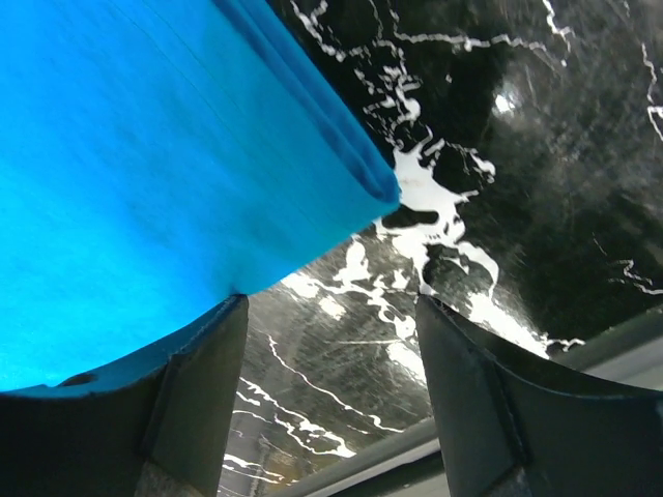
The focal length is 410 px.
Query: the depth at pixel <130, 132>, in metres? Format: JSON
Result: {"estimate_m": 0.121}
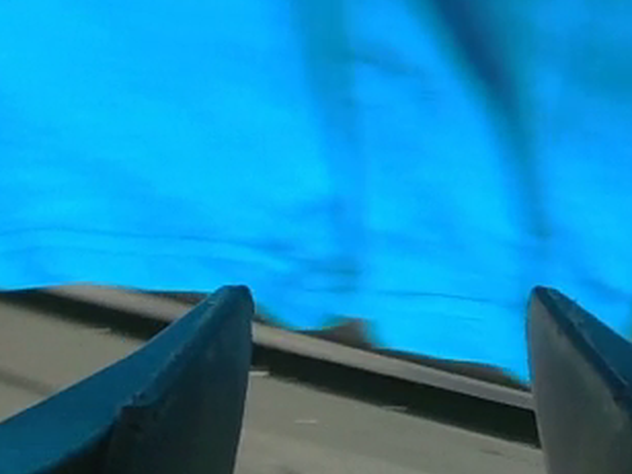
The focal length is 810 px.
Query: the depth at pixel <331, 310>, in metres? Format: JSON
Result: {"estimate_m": 0.227}
